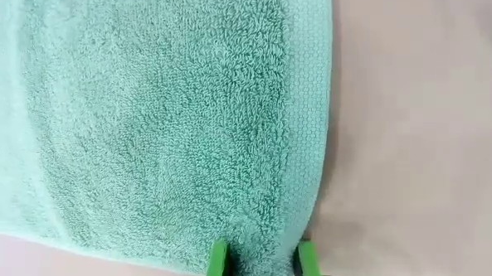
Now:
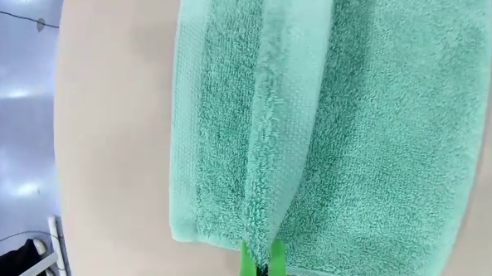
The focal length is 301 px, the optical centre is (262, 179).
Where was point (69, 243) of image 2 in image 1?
out of view
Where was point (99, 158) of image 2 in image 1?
out of view
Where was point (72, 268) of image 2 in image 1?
out of view
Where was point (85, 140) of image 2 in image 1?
out of view
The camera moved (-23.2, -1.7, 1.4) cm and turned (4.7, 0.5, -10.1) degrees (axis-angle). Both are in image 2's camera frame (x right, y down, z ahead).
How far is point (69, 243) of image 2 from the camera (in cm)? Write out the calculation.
In image 1: out of view, so can't triangulate
Depth by eye ≈ 23.5 cm
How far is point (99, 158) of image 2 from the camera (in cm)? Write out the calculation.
In image 1: out of view, so can't triangulate
Depth by eye ≈ 19.9 cm
